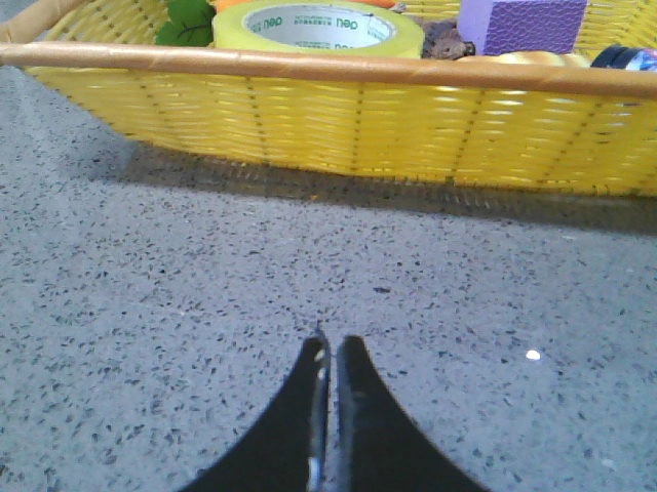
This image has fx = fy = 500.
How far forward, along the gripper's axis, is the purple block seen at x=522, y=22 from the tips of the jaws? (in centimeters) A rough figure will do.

24 centimeters

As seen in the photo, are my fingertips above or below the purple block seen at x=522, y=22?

below

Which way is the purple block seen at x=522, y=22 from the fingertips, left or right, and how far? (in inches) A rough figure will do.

right 5 inches

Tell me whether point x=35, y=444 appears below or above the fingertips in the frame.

below

